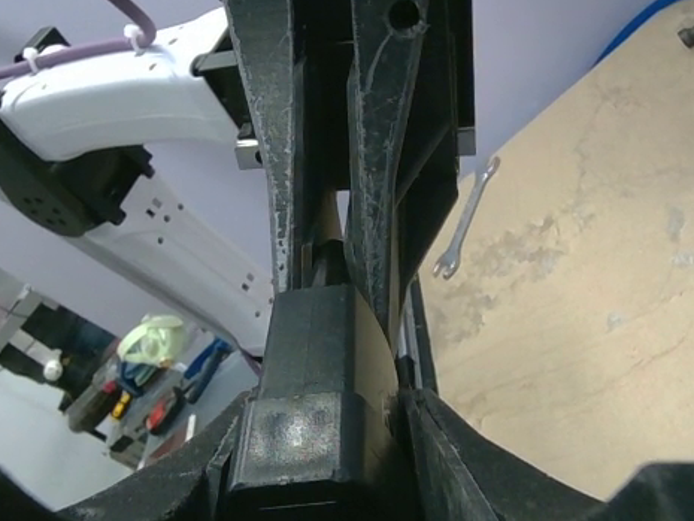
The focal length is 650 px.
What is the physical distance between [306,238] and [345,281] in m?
0.014

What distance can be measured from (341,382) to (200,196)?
81.2cm

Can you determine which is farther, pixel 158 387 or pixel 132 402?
pixel 132 402

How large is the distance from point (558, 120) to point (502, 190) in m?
0.102

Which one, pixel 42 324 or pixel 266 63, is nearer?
pixel 266 63

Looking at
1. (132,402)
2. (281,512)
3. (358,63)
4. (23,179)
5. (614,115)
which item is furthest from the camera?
(132,402)

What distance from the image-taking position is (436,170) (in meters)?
0.188

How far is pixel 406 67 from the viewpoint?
0.152m

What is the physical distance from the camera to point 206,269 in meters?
0.550

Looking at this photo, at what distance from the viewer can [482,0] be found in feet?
2.360

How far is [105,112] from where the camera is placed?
0.377 meters

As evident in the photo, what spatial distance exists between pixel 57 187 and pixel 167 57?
0.508 ft

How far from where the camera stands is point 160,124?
36.7cm

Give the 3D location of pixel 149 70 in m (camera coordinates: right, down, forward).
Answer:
(-0.107, -0.103, 0.348)

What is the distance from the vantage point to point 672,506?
0.105ft

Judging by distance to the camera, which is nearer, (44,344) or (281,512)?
(281,512)

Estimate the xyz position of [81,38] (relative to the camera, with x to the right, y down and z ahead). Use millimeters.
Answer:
(-324, -271, 774)

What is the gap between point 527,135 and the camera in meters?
0.766

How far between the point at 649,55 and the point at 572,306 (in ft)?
0.987

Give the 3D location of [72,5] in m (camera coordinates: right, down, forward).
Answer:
(-0.326, -0.302, 0.751)

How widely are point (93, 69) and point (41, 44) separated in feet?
0.281

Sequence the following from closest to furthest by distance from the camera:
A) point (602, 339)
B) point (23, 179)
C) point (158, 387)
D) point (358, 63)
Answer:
point (358, 63), point (23, 179), point (602, 339), point (158, 387)

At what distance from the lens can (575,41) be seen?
29.25 inches
